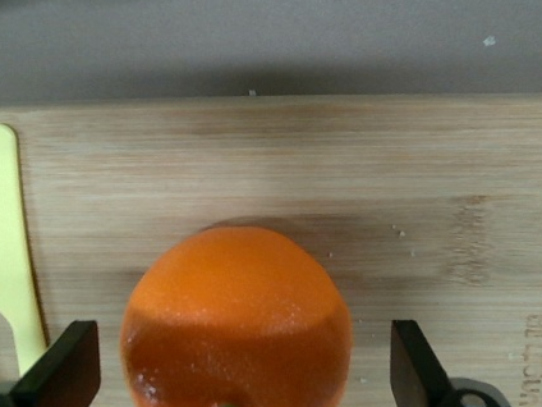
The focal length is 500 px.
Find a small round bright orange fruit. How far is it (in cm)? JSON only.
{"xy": [234, 329], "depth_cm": 14.2}
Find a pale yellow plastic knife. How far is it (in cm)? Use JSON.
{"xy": [5, 241], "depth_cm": 18.9}
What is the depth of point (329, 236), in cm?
18.6
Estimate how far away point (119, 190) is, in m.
0.184
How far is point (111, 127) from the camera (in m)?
0.179
